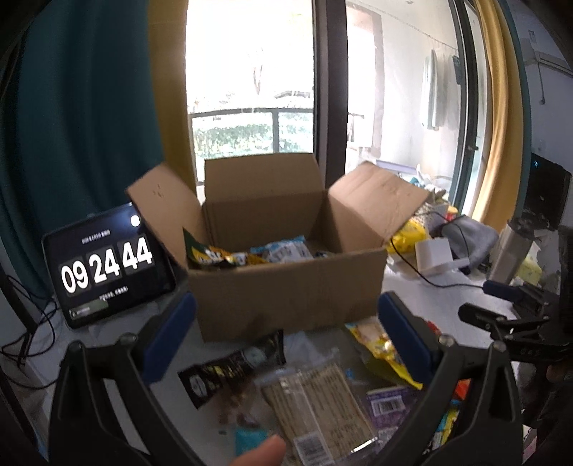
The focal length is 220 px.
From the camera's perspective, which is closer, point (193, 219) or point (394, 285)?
point (193, 219)

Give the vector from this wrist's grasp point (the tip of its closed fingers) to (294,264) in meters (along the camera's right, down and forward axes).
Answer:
(0.012, 0.003, 0.120)

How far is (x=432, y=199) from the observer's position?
0.464 m

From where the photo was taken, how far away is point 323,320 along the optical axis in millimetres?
288

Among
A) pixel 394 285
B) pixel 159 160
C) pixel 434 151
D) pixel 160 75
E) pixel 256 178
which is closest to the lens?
pixel 160 75

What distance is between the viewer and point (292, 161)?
19.48 inches

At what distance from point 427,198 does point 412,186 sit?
0.146 ft

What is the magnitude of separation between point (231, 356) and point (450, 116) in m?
1.681

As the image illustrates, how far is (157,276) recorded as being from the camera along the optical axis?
0.340 meters

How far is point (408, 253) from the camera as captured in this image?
0.433 meters

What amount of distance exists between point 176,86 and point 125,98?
89 mm

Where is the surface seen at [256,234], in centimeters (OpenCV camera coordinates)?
(-6.1, 0.5, 48.3)

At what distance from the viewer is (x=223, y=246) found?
18.76 inches

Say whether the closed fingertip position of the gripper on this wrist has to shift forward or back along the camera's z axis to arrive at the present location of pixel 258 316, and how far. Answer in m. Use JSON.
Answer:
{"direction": "forward", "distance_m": 0.128}

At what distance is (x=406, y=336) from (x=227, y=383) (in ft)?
0.665

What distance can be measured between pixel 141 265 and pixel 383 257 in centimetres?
39.1

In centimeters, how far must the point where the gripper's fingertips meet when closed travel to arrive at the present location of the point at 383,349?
15.4

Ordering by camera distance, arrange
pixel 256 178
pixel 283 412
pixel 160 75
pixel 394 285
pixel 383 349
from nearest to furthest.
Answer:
pixel 283 412
pixel 383 349
pixel 160 75
pixel 394 285
pixel 256 178

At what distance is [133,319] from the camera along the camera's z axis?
29.3cm

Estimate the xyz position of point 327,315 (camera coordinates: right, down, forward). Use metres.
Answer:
(0.060, 0.117, 0.287)

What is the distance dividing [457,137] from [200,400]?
4.353 feet

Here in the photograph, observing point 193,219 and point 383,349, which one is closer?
point 383,349

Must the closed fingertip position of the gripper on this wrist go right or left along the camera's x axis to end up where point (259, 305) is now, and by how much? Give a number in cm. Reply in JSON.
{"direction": "left", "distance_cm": 3.0}

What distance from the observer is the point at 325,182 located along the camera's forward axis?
1.805 ft

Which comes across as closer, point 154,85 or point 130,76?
point 130,76

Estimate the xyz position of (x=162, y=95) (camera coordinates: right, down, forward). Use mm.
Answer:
(-195, -219, 262)

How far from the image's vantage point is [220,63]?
471 millimetres
